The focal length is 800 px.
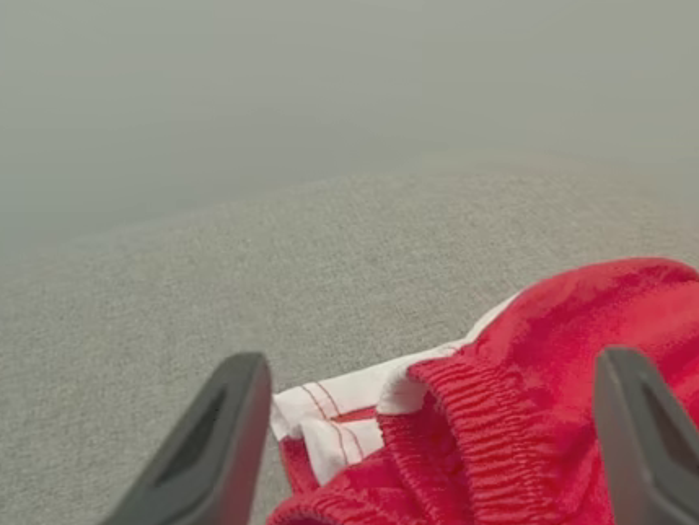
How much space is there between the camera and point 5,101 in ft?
2.213

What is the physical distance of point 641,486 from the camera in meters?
0.081

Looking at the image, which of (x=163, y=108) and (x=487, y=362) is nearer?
(x=487, y=362)

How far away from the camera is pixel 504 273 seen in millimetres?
334

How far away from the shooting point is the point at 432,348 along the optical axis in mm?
292

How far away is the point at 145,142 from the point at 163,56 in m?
0.076

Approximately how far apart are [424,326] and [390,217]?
0.105 meters

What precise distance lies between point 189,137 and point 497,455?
1.888 feet

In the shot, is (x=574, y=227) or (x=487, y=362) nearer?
(x=487, y=362)

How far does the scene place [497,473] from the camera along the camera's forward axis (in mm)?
181

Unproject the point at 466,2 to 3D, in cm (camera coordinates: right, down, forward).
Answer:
(9.9, -22.0, 68.7)

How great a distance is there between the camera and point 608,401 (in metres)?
0.096

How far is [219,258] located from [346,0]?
1.195 ft

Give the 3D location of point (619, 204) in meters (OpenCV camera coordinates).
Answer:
(0.133, -0.029, 0.391)

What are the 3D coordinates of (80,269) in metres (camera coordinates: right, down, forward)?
(-0.129, 0.004, 0.402)

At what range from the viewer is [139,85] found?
68.2 centimetres

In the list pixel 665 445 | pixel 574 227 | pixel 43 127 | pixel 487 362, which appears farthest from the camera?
pixel 43 127

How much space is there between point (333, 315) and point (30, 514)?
0.128 meters

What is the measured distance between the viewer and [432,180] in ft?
1.441

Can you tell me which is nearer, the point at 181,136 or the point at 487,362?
the point at 487,362

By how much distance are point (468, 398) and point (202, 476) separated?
4.50 inches

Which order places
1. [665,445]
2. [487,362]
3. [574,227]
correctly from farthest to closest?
[574,227] → [487,362] → [665,445]

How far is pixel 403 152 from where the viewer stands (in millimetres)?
743
